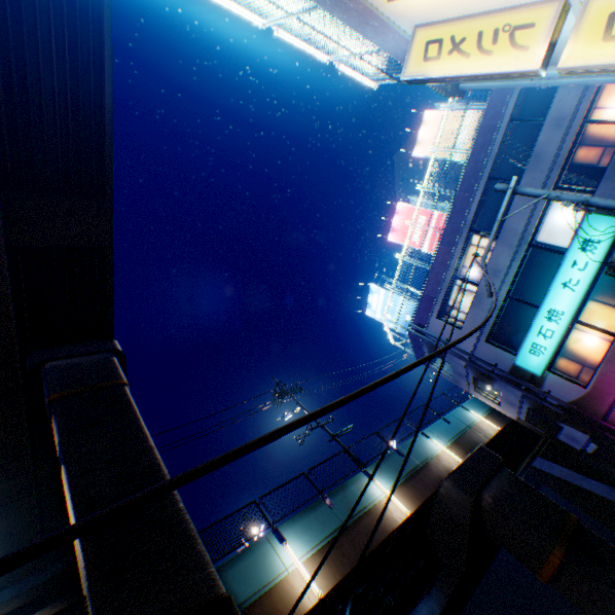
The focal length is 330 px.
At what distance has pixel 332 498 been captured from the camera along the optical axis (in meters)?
13.8

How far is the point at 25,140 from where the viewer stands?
13872mm

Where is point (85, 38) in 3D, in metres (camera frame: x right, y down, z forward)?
(-9.48, -11.52, 13.86)

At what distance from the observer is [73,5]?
43.4 feet

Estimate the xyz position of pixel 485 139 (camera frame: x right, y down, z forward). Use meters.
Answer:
(9.29, -8.76, 16.95)

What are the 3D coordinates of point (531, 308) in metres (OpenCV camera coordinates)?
(11.43, 0.01, 16.81)

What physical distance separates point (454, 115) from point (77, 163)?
20.7m

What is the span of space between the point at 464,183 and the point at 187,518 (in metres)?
20.0

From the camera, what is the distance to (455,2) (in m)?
5.28

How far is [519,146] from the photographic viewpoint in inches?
646

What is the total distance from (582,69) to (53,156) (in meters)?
18.7

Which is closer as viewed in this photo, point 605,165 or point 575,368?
point 605,165

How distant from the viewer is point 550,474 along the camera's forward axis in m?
40.3

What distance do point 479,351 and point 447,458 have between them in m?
5.96

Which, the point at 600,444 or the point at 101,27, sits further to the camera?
the point at 600,444

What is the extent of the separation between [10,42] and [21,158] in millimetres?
4187

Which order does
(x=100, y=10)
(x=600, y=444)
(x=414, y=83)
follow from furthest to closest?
(x=600, y=444) > (x=100, y=10) > (x=414, y=83)

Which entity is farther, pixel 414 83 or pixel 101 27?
pixel 101 27

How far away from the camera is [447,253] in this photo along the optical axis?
19.1 metres

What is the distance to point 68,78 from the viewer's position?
13905mm

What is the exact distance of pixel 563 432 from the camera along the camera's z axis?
1672 centimetres

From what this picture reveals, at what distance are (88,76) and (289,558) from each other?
830 inches

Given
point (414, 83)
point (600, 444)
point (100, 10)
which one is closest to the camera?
point (414, 83)
